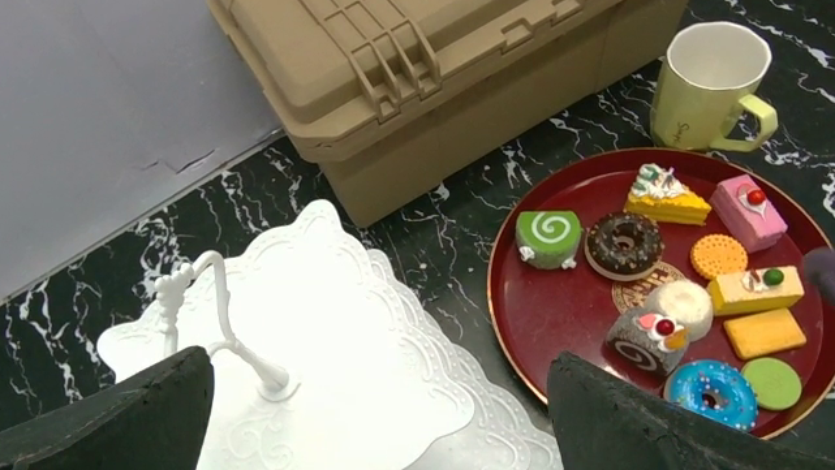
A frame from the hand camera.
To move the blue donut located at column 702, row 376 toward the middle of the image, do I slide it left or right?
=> Left
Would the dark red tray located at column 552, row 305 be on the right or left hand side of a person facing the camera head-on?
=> Left
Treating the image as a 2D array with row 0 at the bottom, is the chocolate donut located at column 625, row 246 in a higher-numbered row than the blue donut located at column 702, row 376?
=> Yes
